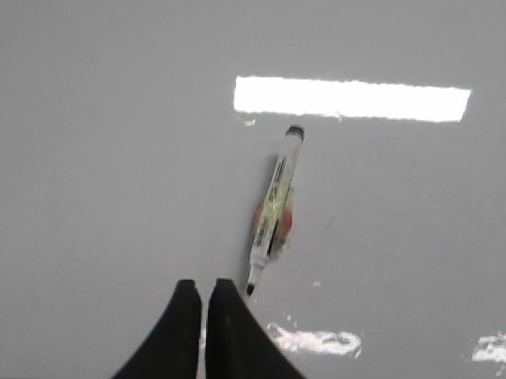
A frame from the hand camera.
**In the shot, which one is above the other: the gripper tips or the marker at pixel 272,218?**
The marker at pixel 272,218

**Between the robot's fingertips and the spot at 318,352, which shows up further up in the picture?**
The robot's fingertips

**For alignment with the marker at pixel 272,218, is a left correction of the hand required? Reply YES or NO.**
NO

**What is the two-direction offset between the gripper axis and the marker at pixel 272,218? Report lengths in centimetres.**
5.3 centimetres to the right, then 7.8 centimetres down

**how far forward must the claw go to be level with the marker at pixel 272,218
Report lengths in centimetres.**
Approx. 22.1 centimetres

